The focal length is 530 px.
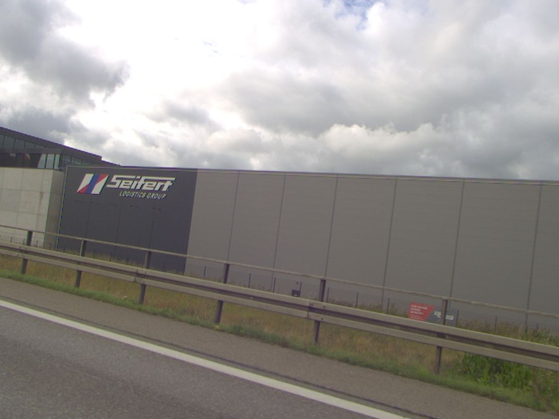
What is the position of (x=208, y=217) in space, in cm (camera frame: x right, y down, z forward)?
(-1010, 117, 7428)

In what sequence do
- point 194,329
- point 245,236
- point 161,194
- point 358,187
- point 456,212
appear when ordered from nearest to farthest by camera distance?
point 194,329, point 456,212, point 358,187, point 245,236, point 161,194

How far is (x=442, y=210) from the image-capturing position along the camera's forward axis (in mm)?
58334

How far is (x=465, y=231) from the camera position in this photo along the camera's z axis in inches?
2239

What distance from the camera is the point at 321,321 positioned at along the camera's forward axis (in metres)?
8.63

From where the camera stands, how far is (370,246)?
6185 cm

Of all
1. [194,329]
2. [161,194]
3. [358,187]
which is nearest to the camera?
[194,329]

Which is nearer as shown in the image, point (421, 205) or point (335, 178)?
point (421, 205)

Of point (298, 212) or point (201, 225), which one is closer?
point (298, 212)

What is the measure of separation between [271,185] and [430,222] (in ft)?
69.9

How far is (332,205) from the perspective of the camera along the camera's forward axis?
65.0 metres

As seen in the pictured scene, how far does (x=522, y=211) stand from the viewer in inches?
2142

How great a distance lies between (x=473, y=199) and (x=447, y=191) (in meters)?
2.82

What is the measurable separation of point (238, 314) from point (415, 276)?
99.0ft

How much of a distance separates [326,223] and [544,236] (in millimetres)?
23593

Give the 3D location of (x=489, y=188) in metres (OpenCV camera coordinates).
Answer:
(21.92, -2.08, 56.33)

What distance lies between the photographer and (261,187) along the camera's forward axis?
231 feet

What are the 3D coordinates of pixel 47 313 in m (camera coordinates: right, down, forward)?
(-3.57, 1.53, 7.87)

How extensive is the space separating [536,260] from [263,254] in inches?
1252

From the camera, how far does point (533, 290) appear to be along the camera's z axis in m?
52.9

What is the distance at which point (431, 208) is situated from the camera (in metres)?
59.0

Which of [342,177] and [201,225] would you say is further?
[201,225]

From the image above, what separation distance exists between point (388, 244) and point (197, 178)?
98.8 ft
